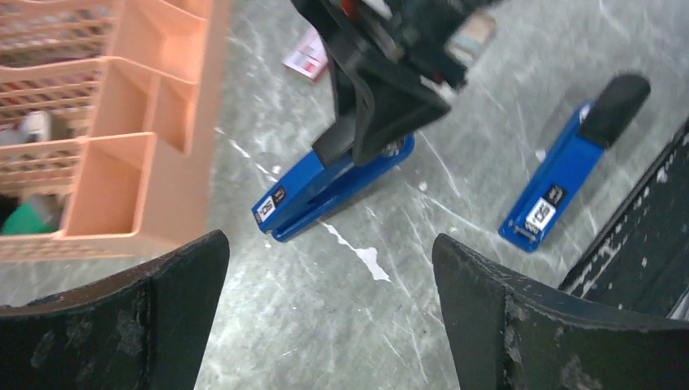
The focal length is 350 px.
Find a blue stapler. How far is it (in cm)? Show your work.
Location: (596, 125)
Endpoints: (510, 241), (634, 74)
Size in pixels = √((634 - 510)² + (241 - 74)²) = 208 px
Actual size ≈ 15.1 cm
Distance from the camera = focal length × actual size / size in pixels = 350 × 15.1 / 208 = 25.4 cm
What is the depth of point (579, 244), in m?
0.28
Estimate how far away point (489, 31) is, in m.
0.35
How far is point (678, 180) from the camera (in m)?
0.28
